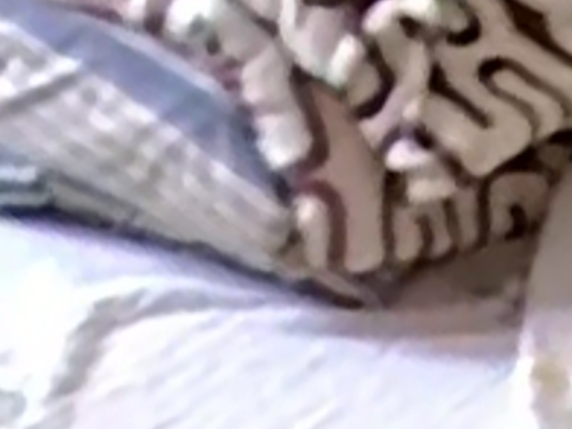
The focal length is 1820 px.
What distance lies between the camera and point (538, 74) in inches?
53.85

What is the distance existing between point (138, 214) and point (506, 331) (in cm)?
28.1

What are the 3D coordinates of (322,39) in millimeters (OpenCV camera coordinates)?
(25, -122, 1276)

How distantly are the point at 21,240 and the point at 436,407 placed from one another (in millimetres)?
356

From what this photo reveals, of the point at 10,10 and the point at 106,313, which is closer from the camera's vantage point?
the point at 106,313

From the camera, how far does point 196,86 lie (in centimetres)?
133.2

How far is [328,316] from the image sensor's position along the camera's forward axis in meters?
1.32

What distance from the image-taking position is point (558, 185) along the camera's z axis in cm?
144.6

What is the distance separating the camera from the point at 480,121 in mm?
1290

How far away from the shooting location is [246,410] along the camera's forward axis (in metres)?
1.19

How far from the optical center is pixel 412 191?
1.29 meters

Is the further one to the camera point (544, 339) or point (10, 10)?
point (10, 10)

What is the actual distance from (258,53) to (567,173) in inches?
11.85

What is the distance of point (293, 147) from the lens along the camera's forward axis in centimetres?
130.2

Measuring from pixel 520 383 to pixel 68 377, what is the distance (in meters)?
0.30

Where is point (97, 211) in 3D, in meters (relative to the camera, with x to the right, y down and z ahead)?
(-0.139, -0.003, 1.380)

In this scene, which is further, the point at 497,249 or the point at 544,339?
the point at 497,249

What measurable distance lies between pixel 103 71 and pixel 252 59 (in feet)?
0.45

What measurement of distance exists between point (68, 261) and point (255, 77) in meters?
0.20

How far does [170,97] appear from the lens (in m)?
1.35

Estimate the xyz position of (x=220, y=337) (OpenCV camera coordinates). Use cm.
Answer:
(-4.5, 8.5, 128.2)
